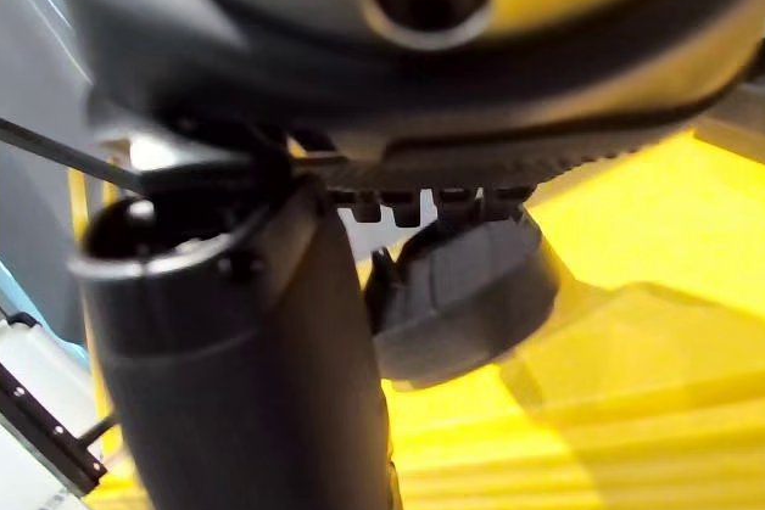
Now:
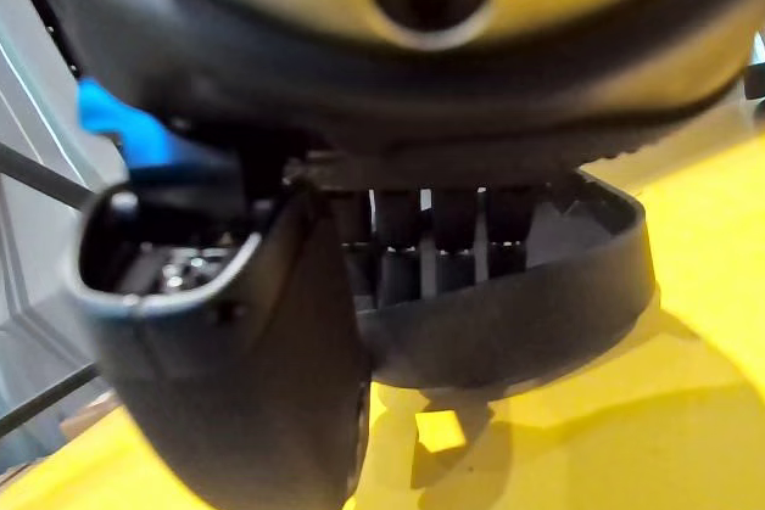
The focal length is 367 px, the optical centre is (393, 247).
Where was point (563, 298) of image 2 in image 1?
[432, 243]
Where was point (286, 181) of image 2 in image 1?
on the gripper
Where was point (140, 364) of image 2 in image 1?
on the gripper
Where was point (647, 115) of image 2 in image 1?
on the gripper
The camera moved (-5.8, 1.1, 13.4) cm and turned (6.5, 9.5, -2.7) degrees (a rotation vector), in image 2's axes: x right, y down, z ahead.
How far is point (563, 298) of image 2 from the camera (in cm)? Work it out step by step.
Same point in image 1: (432, 243)
Lens distortion: small
Without the rotation = (432, 243) rotated by (-6.5, -9.5, 2.7) degrees = (370, 285)
Disparity in x = 370 - 563 = -193 px
Pixels from centre = 370 - 393 = -23 px
Depth = (focal length * move right - pixels from centre * move ahead) / disparity = (367 * (-5.8) - (-23) * 13.4) / (-193) = (-2128.6 - (-308.2)) / (-193) = -1820.4 / (-193) = 9.4 cm
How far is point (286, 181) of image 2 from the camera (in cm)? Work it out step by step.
Same point in image 1: it moves with the camera, so can't triangulate
Estimated depth: about 5.6 cm
